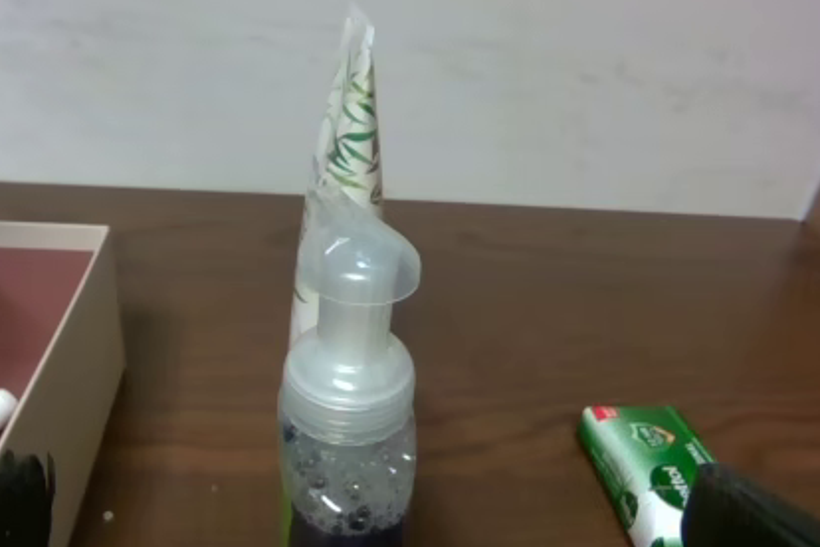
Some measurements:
Operator: If the bottle at pixel 345,397 were perfectly sharp in this shot, would any blur on the green packet at pixel 644,448 come from it being behind the focus or in front of the focus?
Robot: Behind the focus
Operator: Suppose the green packet at pixel 644,448 and the bottle at pixel 345,397 traded spots. Would the green packet at pixel 644,448 then be farther from the camera than the bottle at pixel 345,397?
Robot: No
Operator: If the green packet at pixel 644,448 and the bottle at pixel 345,397 are sorted by x with reverse=True, which ends up last, the bottle at pixel 345,397 or the green packet at pixel 644,448?
Robot: The bottle
Operator: If a tool sweeps the green packet at pixel 644,448 leftward in the camera image, does the green packet at pixel 644,448 get closer to the bottle at pixel 345,397?
Robot: Yes
